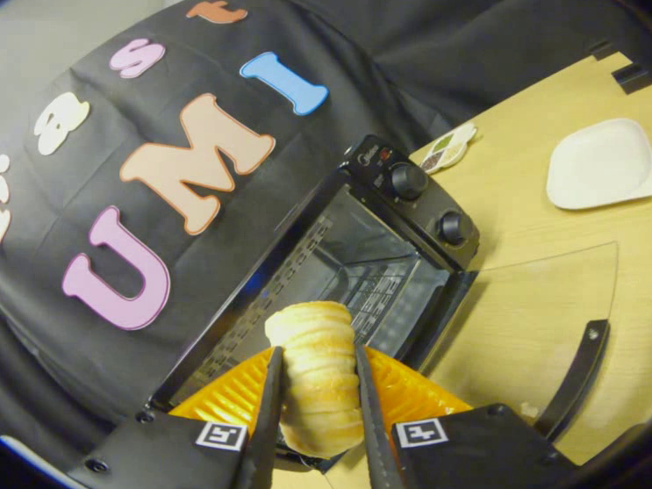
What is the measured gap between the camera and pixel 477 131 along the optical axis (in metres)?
0.546

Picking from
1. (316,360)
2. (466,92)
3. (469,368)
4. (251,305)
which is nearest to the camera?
(316,360)

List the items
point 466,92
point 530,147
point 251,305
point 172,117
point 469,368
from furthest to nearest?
point 466,92 > point 172,117 > point 530,147 > point 469,368 > point 251,305

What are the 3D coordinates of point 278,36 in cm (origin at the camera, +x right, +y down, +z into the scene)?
(-17.5, -90.0, 79.6)

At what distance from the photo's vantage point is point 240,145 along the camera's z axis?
2.368 ft

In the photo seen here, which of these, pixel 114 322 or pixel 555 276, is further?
pixel 114 322

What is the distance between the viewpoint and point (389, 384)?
99mm

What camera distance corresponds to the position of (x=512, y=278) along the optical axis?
247 millimetres

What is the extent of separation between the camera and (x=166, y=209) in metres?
0.641

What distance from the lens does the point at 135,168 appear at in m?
0.613

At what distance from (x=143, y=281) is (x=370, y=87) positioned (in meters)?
1.045

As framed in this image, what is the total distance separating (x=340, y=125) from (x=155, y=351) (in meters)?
0.930

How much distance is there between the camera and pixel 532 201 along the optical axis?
285mm

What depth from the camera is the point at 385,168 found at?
244 mm

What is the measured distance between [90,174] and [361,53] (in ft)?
3.462

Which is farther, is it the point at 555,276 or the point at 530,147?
the point at 530,147

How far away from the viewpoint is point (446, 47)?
0.686 meters

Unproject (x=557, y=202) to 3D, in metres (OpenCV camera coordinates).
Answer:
(0.256, -0.050, 0.237)

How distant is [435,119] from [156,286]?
114.7 centimetres

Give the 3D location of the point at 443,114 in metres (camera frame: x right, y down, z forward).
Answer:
(0.465, -0.580, 0.951)

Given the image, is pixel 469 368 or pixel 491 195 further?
pixel 491 195

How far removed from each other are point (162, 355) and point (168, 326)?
10.0 centimetres

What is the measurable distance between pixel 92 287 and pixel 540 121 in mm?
1060
